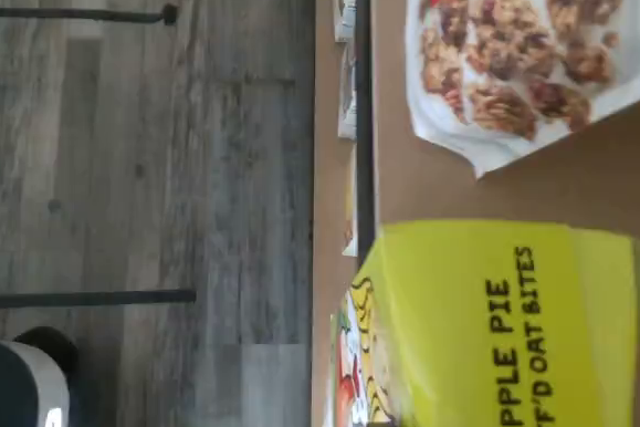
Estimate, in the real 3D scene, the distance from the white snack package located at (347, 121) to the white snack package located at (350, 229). 167 mm
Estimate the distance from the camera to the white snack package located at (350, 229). 862 mm
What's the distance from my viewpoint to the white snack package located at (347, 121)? 936 mm
